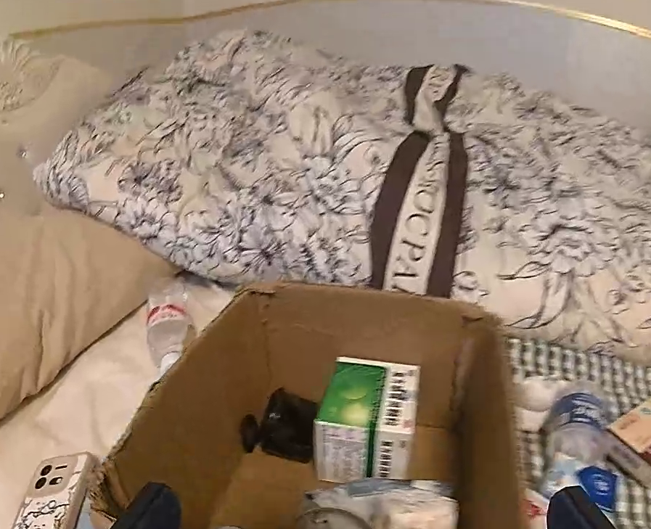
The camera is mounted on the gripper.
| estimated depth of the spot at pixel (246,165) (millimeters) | 689 |
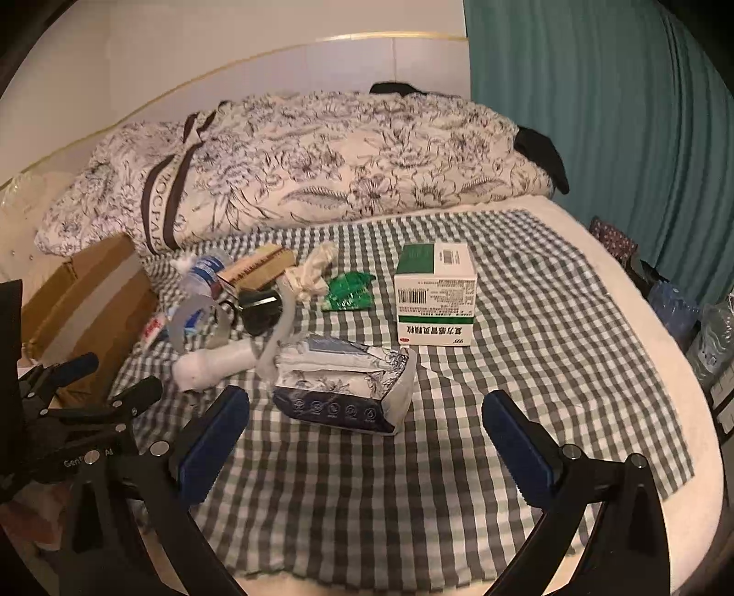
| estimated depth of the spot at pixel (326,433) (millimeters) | 224 |
